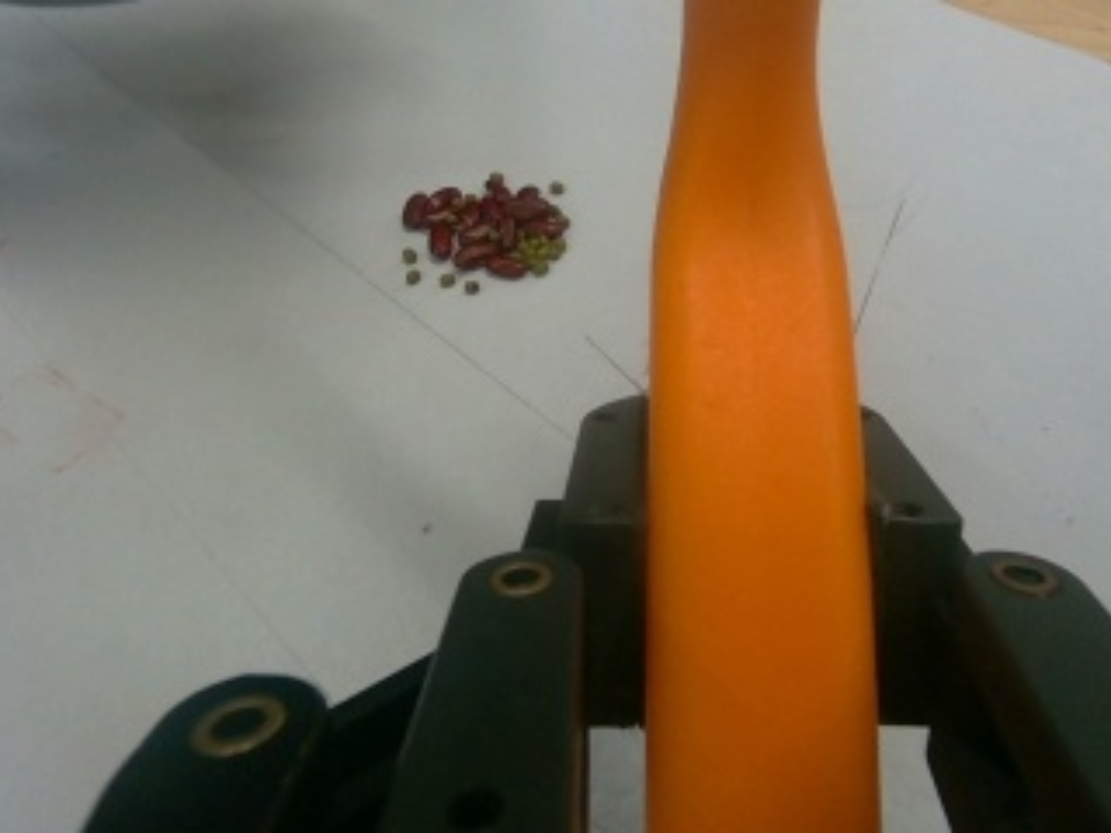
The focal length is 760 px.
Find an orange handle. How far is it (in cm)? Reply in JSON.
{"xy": [765, 765], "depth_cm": 6.8}
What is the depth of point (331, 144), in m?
0.309
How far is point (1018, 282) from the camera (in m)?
0.257
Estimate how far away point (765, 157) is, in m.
0.092
